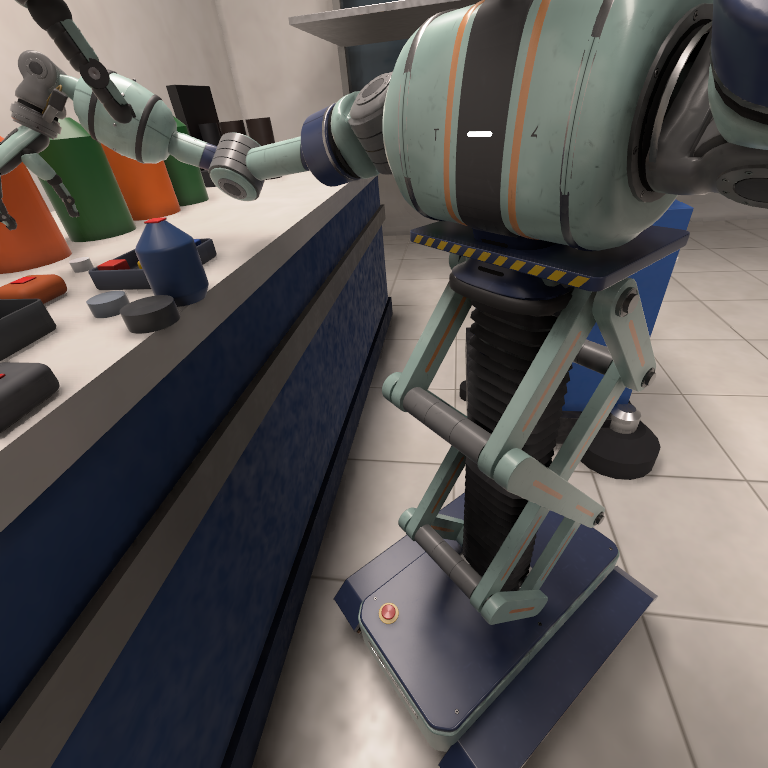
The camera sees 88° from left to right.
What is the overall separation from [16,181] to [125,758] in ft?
3.365

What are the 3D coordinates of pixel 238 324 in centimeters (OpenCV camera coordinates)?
(-30.3, -12.4, 82.9)

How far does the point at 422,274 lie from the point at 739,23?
3.203m

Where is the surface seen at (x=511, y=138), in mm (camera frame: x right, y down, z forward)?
(118, -227, 368)

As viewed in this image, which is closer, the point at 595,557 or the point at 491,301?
the point at 491,301

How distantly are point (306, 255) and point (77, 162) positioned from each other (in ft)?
1.865

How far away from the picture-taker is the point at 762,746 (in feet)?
2.754

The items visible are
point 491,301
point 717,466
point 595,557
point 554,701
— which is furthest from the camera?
point 717,466

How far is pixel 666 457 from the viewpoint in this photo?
1497mm

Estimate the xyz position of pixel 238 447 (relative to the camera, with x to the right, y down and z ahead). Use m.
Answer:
(-0.289, 0.126, 0.791)

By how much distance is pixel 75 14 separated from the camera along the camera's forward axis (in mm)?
2194

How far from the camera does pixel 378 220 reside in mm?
2148

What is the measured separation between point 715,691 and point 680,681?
6.9 centimetres

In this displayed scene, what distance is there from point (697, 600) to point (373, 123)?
1389 millimetres

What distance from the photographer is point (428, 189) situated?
18.81 inches

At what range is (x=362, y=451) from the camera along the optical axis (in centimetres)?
166.0

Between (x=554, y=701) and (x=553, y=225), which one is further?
(x=554, y=701)

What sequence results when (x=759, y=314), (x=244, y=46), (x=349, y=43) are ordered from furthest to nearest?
(x=244, y=46)
(x=349, y=43)
(x=759, y=314)

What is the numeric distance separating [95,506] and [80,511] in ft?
0.067

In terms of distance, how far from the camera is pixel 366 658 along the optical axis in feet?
3.399

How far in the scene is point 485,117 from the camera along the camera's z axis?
38.2 centimetres

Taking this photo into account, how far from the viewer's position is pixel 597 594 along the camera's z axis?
0.985 meters

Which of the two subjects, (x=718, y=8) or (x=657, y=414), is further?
(x=657, y=414)
